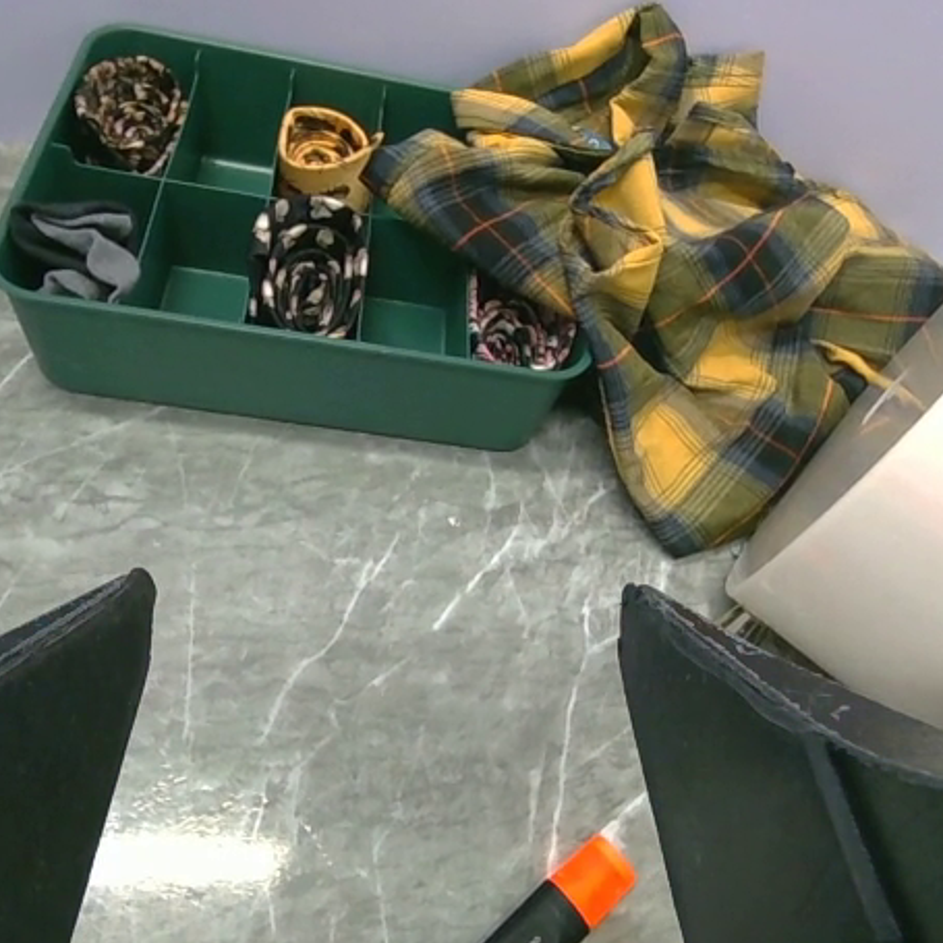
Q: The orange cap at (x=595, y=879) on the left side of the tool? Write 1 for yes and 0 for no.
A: 0
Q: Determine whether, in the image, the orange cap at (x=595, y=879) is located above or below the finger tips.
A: The orange cap at (x=595, y=879) appears below the finger tips in the image.
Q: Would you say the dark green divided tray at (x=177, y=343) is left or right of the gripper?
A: For the dark green divided tray at (x=177, y=343), it's left.
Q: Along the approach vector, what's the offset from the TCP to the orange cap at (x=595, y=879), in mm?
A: It's 18 millimeters.
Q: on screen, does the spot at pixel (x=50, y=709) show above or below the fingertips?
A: The spot at pixel (x=50, y=709) appears below the fingertips in the camera image.
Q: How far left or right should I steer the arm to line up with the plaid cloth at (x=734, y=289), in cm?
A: 18 centimeters right.
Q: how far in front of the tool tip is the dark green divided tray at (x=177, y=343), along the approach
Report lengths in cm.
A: I'd say 23 centimeters.
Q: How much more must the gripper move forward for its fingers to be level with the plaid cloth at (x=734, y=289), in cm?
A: I'd say 30 centimeters.
